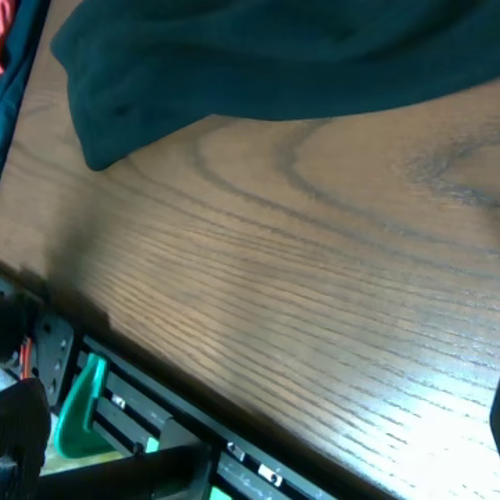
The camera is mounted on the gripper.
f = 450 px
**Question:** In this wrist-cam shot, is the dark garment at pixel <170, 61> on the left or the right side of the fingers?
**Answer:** left

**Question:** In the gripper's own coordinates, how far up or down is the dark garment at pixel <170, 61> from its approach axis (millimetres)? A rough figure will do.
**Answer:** 58 mm up

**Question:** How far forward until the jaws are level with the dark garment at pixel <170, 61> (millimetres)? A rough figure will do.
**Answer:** 293 mm

